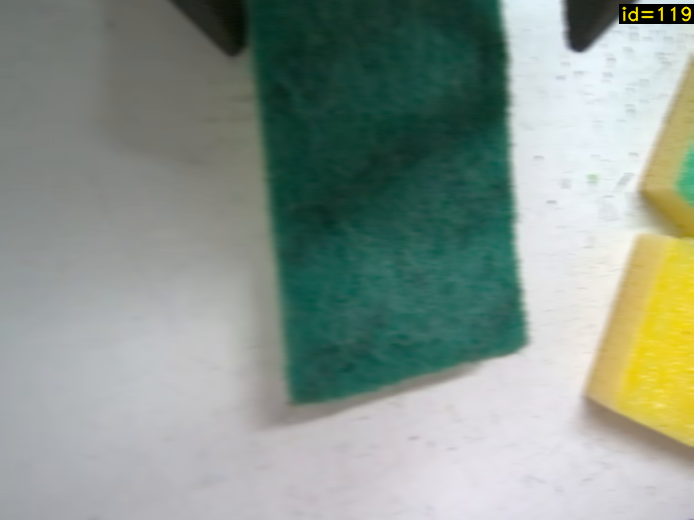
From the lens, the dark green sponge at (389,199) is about 9.3 centimeters away.
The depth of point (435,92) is 9.3 centimeters.
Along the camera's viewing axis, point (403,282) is 9.5 centimeters out.
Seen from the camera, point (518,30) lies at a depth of 12.0 centimeters.
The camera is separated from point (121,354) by 10.1 centimeters.
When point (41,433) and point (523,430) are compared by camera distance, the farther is point (523,430).
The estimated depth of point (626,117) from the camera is 13.4 centimeters.
